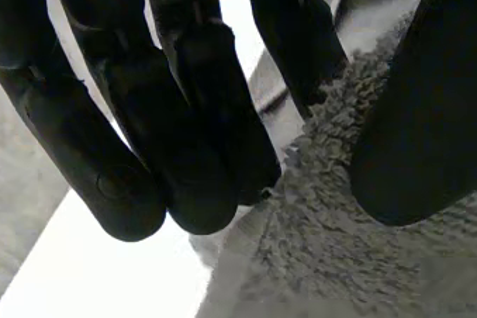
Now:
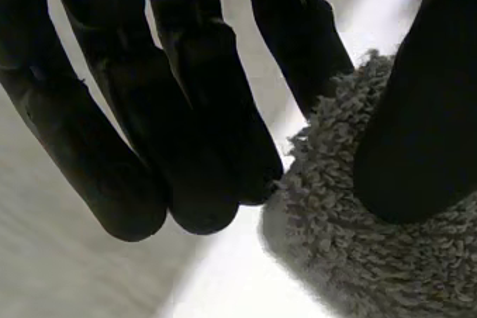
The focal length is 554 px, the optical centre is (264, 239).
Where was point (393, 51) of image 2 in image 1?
out of view
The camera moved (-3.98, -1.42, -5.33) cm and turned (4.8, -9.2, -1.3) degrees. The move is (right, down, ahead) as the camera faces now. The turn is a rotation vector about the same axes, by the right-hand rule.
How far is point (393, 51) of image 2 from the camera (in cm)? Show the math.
Match in image 1: out of view, so can't triangulate
Depth ≈ 61.4 cm
